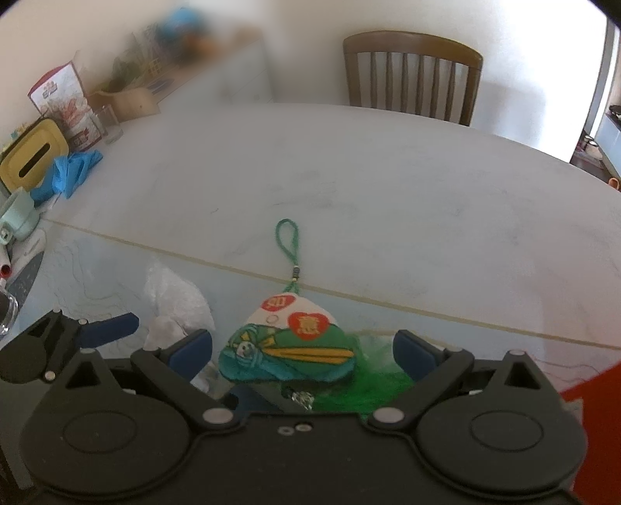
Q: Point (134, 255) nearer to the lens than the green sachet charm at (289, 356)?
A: No.
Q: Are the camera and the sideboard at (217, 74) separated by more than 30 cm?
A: Yes.
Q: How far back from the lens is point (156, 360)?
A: 7.7 cm.
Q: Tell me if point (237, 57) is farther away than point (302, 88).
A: No.
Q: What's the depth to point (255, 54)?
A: 82.4 cm.
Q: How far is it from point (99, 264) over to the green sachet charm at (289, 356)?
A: 26.1 cm.
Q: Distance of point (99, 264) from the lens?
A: 27.3 cm.
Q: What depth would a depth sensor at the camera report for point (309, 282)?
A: 22.6 cm.
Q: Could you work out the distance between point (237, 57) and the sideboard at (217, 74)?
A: 13.0 cm.
